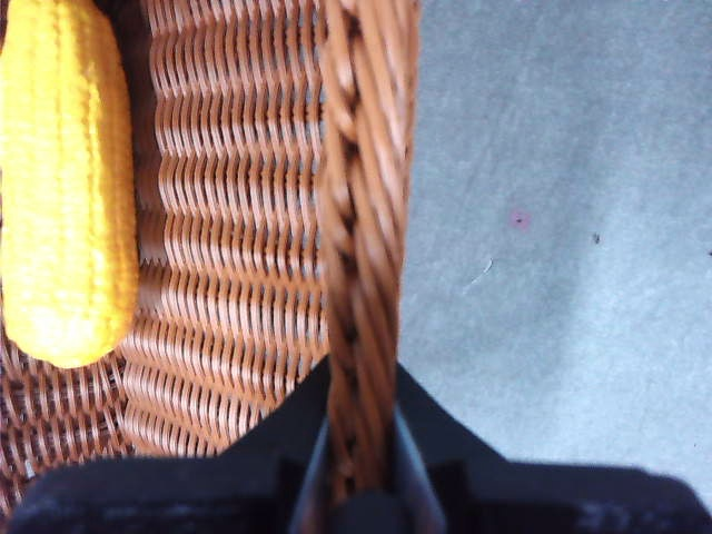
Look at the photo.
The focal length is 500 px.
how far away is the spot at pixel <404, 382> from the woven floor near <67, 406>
roughly 7.7 in
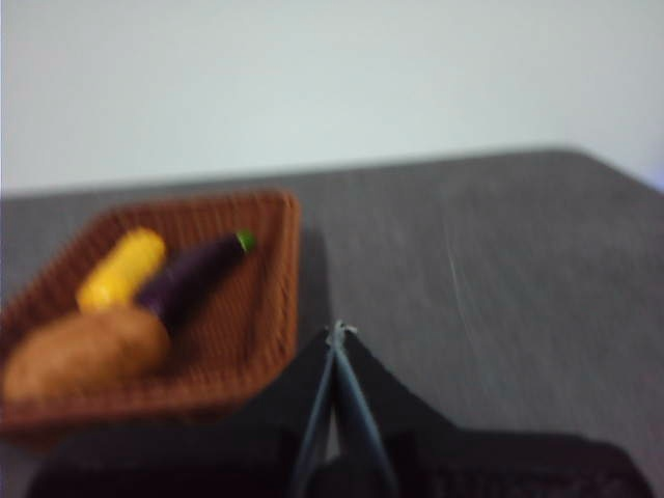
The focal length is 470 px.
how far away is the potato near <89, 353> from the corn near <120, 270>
roughly 4.5 in
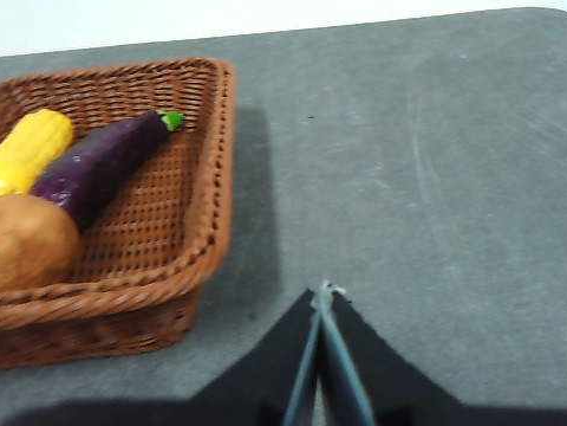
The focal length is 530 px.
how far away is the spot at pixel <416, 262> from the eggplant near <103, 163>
roughly 8.1 in
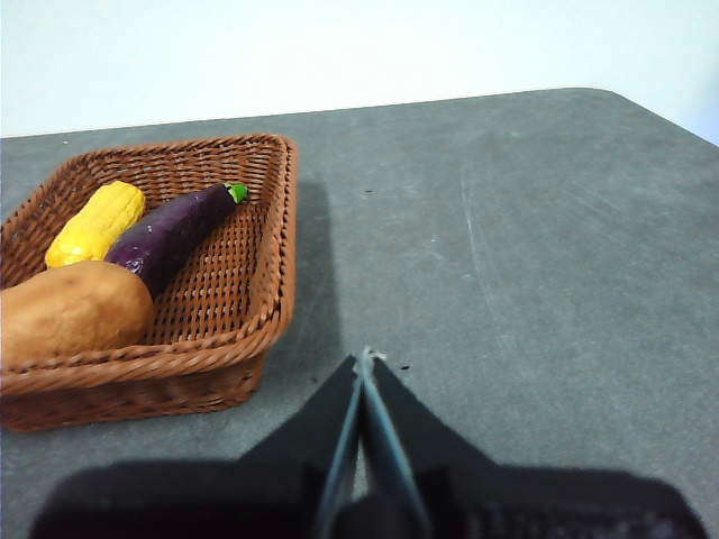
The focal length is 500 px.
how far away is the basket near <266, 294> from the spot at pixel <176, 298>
roughly 4.7 in
